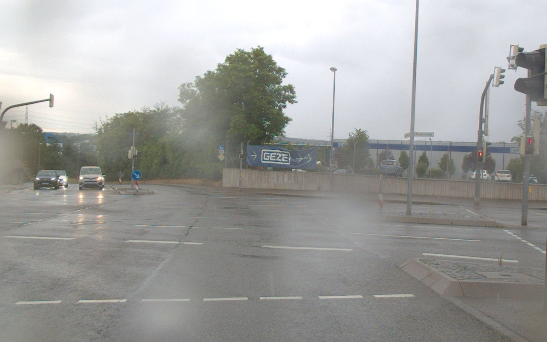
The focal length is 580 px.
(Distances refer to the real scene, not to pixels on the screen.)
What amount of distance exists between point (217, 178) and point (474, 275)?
46014mm

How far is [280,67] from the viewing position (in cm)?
5012

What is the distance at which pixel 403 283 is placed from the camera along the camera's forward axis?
7.77m

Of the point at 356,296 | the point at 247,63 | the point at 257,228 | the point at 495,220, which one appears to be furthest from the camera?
the point at 247,63

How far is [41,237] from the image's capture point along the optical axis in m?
13.1

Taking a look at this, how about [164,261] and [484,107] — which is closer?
[164,261]

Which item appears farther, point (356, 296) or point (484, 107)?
point (484, 107)

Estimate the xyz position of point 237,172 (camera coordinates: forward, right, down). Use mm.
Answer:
(46006, -2879, 90)

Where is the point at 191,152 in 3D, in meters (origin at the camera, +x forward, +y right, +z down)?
(65.32, -9.13, -2.02)

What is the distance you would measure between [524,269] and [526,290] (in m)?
1.32

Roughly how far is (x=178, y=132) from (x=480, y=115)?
46.9 m

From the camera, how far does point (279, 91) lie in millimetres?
49989

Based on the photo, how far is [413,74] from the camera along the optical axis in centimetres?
1969

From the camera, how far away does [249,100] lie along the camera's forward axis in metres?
48.1

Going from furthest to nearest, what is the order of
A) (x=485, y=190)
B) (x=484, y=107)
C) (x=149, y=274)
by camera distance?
(x=485, y=190) → (x=484, y=107) → (x=149, y=274)

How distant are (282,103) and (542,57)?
148ft

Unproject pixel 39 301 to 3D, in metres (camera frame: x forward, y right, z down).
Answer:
(6.78, -2.69, 1.43)

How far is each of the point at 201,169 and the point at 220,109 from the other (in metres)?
8.61

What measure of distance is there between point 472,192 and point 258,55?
21.9 meters

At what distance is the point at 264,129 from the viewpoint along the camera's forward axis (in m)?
51.6

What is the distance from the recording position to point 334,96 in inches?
1542

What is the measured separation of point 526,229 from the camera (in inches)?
661

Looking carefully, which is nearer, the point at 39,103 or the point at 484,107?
the point at 484,107
